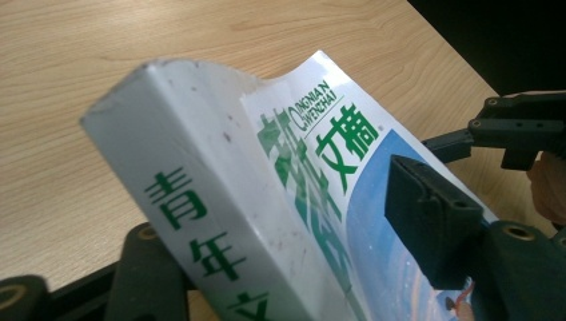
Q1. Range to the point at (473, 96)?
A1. 32.6 cm

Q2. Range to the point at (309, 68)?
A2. 19.4 cm

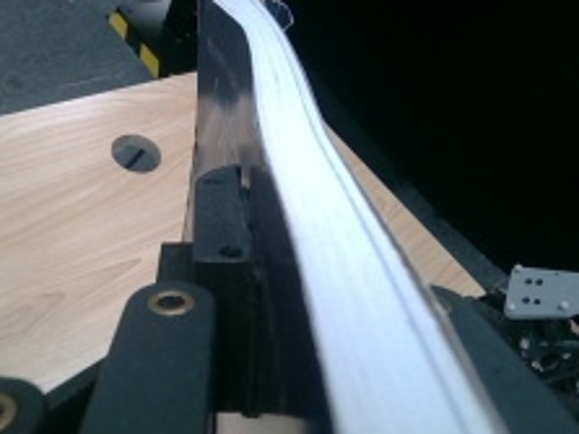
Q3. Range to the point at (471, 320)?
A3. 7.7 cm

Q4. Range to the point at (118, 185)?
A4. 49.8 cm

